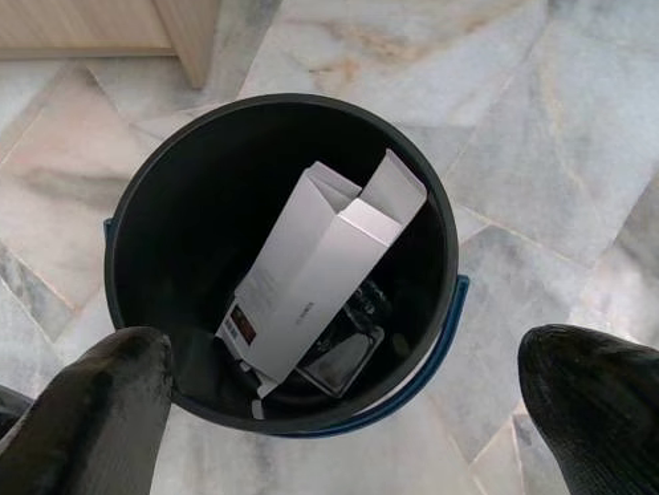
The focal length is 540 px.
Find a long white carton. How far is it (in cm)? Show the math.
Location: (310, 279)
Edges: (271, 231), (351, 294)
Apparent size = sqrt((351 - 271)^2 + (294 - 231)^2) = 102 px
Actual size: about 10.4 cm
Depth = focal length * actual size / apparent size = 540 * 10.4 / 102 = 55.1 cm
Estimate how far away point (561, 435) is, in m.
0.087
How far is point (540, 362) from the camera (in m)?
0.091
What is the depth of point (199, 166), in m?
0.507
